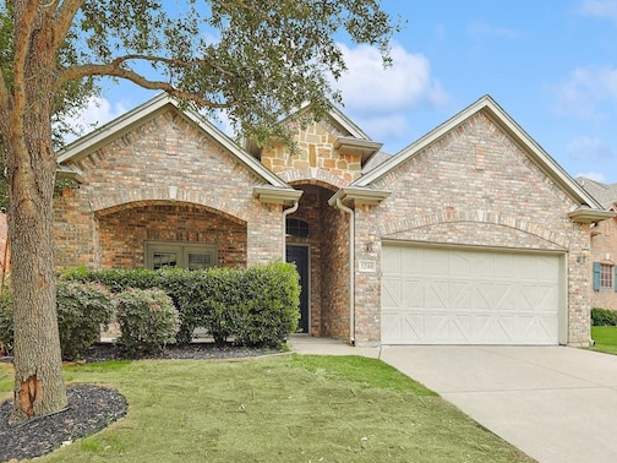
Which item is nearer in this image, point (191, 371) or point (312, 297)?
point (191, 371)

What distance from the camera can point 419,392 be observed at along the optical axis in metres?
5.93

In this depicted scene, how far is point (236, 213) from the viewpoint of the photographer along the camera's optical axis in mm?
10184

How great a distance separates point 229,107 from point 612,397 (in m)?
6.91

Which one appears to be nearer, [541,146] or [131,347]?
[131,347]

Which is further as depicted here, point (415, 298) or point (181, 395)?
point (415, 298)

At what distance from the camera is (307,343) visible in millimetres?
10600

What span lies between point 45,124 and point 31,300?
1863 millimetres

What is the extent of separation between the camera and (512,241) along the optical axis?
11171mm

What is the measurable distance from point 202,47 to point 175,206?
17.8ft

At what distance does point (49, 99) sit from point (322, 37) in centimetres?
372

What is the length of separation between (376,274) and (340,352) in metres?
2.10

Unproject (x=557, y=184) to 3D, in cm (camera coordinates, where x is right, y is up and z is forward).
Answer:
(660, 125, 1161)

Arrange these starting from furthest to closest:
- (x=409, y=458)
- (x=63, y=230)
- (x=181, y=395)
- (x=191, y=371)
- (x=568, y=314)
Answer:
(x=568, y=314)
(x=63, y=230)
(x=191, y=371)
(x=181, y=395)
(x=409, y=458)

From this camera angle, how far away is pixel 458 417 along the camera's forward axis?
501 cm

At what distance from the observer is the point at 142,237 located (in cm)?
1140

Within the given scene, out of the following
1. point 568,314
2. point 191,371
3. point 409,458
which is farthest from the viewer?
point 568,314

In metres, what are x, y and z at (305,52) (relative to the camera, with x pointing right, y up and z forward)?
(-0.04, 2.69, 6.64)

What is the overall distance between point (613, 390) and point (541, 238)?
5490 mm

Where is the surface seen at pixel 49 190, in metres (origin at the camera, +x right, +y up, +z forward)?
(-2.74, 0.44, 4.77)

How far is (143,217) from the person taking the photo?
11.4 metres

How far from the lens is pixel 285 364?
24.2 ft

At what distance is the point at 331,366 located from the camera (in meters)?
7.32
